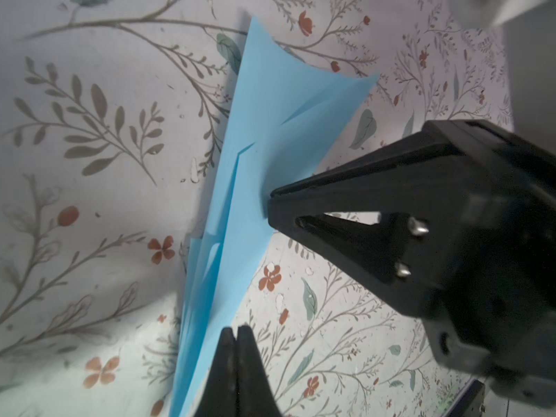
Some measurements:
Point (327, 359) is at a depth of 0.190 metres.
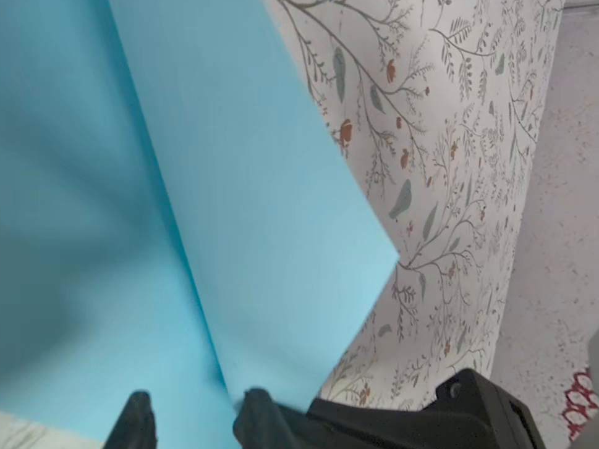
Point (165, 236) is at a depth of 0.121 metres.
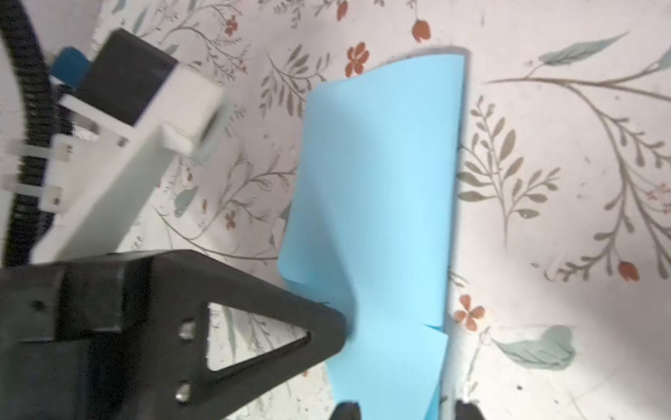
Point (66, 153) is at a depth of 0.171 metres.
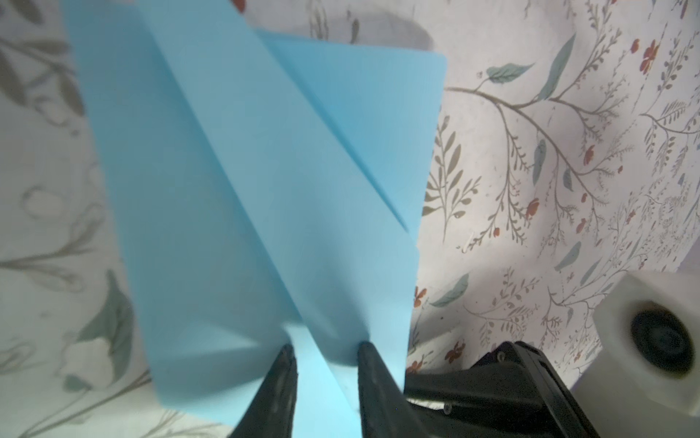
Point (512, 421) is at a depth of 0.117 metres.
